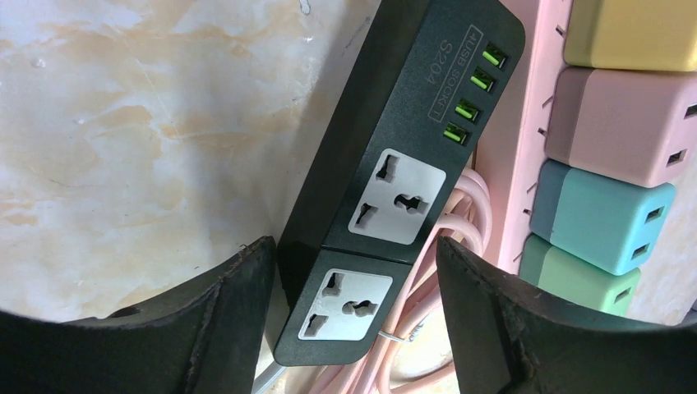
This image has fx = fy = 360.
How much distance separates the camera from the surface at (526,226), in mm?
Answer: 184 mm
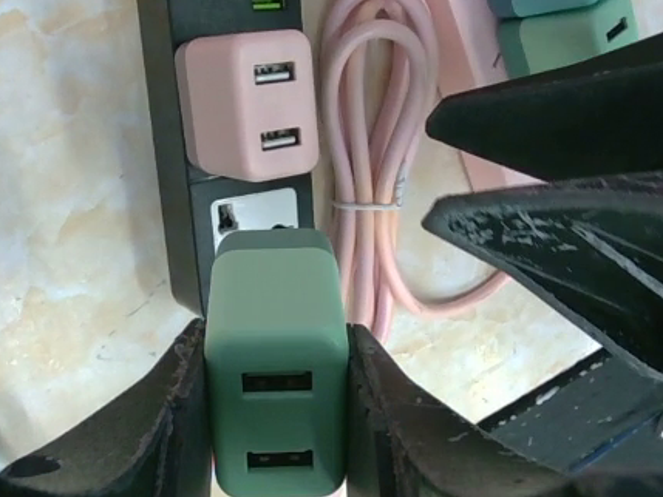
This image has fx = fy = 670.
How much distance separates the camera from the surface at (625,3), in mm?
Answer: 253 mm
